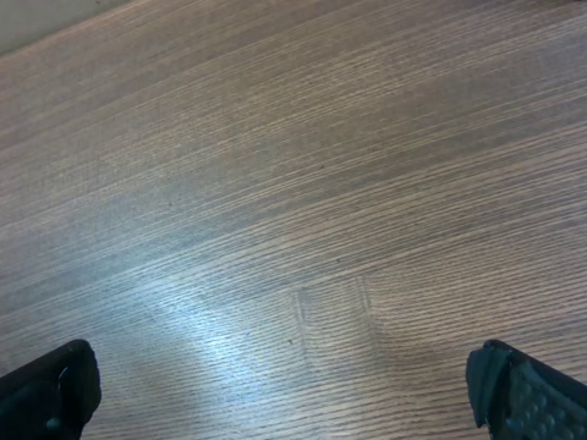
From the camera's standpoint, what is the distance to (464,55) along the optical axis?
242mm

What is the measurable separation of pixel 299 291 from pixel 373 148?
3.75 inches

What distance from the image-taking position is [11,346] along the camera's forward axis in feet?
0.85

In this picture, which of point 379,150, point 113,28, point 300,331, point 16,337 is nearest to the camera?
point 300,331

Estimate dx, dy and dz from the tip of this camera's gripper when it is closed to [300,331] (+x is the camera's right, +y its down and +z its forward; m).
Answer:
(0.006, 0.026, 0.119)

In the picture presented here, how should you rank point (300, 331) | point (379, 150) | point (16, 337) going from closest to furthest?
point (300, 331) < point (379, 150) < point (16, 337)

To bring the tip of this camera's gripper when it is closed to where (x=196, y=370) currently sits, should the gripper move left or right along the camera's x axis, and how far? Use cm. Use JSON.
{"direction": "left", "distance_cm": 5.3}

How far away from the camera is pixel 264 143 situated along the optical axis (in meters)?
0.26

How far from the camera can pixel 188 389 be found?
21.9cm

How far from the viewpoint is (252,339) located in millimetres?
219

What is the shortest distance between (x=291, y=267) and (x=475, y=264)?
0.318 ft

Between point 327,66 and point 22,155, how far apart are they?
0.25m

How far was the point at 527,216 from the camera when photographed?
20.3cm

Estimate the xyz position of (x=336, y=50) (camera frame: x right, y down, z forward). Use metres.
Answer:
(0.029, -0.114, 0.268)

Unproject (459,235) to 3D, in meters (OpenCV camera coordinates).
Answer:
(0.087, 0.008, 0.209)

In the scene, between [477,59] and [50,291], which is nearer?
[477,59]

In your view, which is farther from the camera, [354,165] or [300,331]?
[354,165]

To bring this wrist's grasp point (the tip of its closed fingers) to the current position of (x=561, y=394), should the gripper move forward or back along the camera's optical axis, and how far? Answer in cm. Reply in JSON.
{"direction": "back", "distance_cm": 2.7}

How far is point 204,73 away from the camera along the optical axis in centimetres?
29.2

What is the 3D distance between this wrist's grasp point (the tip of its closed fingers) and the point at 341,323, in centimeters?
12.0

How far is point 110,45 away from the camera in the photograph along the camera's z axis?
33.0 centimetres

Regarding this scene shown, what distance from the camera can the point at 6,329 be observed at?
0.27 metres

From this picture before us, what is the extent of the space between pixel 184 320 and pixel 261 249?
6.2 centimetres

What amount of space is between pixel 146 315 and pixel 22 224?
0.14 metres

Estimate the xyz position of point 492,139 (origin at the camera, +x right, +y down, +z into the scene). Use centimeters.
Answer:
(11.0, -4.4, 22.1)

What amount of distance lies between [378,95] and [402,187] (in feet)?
0.21

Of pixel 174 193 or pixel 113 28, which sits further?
pixel 113 28
